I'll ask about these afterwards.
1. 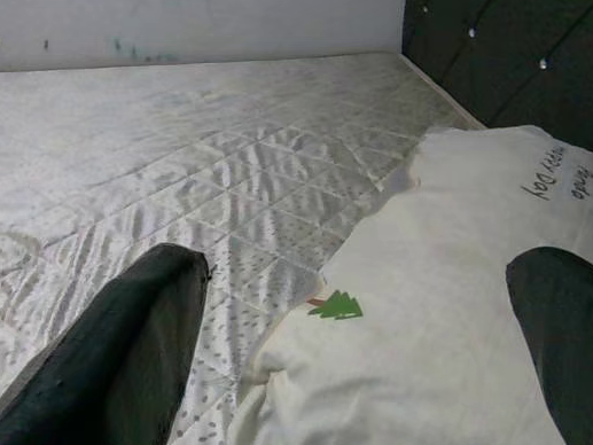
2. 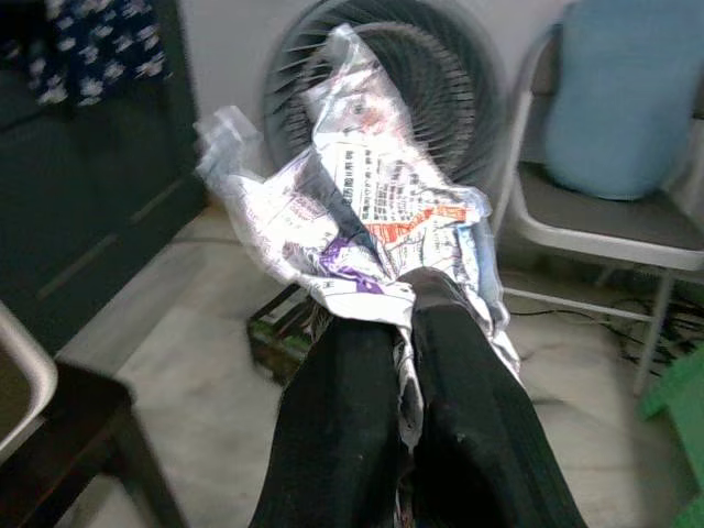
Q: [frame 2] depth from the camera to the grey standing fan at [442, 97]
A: Roughly 46cm.
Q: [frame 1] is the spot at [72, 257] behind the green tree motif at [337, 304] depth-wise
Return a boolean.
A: true
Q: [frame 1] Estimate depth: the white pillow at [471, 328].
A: It's roughly 36cm from the lens.
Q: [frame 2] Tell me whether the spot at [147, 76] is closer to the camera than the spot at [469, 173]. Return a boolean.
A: false
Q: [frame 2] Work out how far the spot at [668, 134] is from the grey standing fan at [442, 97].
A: Estimated: 72cm.
